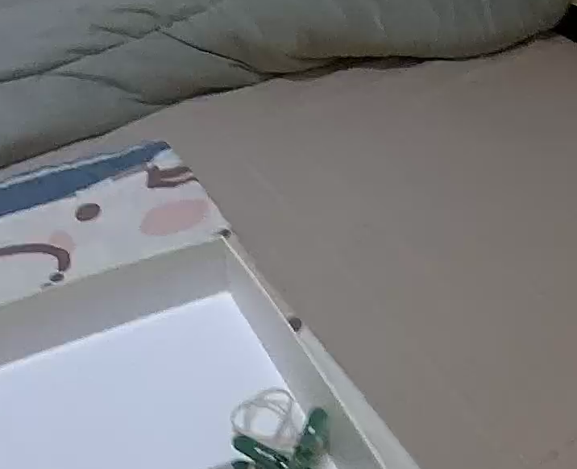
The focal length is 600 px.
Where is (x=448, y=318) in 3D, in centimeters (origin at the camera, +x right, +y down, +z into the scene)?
(12.3, 6.0, 44.4)

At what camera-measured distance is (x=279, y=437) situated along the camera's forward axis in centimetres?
33.7

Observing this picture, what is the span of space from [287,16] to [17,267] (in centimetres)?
51.3

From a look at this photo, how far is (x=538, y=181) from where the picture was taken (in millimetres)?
615

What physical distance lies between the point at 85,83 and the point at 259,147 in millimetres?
240

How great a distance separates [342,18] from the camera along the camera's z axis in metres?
0.826

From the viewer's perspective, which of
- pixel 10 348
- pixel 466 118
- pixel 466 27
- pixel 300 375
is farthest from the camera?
pixel 466 27

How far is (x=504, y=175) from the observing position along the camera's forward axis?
2.046ft

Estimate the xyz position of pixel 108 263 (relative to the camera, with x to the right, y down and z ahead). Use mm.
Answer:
(-150, 23, 489)

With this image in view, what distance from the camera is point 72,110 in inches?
27.57

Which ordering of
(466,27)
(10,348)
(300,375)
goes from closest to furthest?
(300,375)
(10,348)
(466,27)

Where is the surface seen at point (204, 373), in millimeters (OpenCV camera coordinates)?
(-55, 90, 382)

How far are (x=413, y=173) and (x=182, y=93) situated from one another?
33.2cm

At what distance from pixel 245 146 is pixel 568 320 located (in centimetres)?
39.6

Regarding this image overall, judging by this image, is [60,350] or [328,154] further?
[328,154]

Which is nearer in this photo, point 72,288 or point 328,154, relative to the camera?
point 72,288

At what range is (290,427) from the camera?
13.55 inches

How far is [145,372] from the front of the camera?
0.383 metres

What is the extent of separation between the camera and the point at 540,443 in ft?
1.135

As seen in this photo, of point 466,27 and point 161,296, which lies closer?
point 161,296

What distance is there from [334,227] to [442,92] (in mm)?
375

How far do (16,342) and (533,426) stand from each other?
1.179ft

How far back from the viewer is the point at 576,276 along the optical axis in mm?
484
